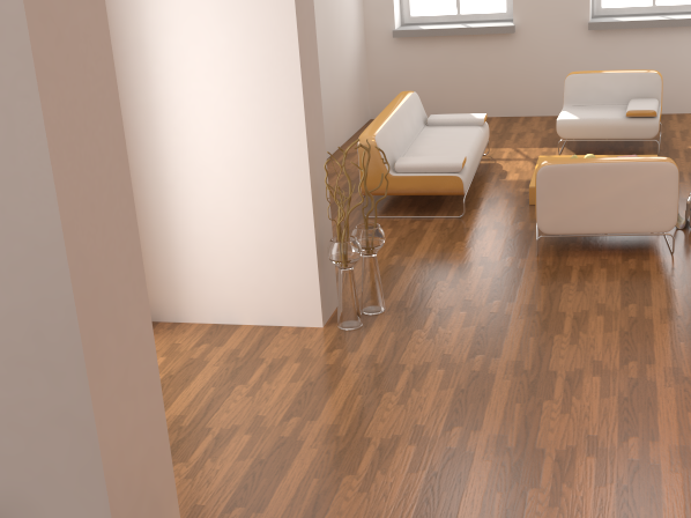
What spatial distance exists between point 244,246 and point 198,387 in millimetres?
981

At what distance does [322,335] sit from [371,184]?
230cm

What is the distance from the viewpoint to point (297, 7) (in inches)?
217

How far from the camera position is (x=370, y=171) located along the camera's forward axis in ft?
26.1

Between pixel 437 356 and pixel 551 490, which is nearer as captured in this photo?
pixel 551 490

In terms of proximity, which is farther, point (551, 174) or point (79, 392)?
point (551, 174)

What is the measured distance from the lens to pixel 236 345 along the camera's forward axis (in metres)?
5.93

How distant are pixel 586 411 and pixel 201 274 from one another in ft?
8.12

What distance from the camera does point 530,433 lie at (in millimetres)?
4723

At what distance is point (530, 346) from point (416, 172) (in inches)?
104

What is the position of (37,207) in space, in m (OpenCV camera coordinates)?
(-0.97, -0.16, 3.24)

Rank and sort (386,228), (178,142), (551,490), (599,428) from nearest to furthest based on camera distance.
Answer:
1. (551,490)
2. (599,428)
3. (178,142)
4. (386,228)

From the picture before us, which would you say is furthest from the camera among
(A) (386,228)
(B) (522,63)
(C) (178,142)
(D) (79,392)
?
(B) (522,63)

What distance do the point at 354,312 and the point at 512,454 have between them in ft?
5.56

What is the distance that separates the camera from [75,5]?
330cm

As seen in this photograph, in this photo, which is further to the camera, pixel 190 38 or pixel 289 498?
pixel 190 38

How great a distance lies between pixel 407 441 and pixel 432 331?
1.27 meters

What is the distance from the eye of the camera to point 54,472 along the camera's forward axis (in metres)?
3.59

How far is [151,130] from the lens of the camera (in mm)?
5936

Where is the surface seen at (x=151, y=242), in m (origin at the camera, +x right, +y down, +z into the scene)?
(-1.17, -0.10, 6.18)

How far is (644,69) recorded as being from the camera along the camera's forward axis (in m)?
9.77

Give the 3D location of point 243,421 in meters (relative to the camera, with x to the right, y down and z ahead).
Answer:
(-0.50, 0.80, 5.04)

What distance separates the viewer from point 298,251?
5.96 metres
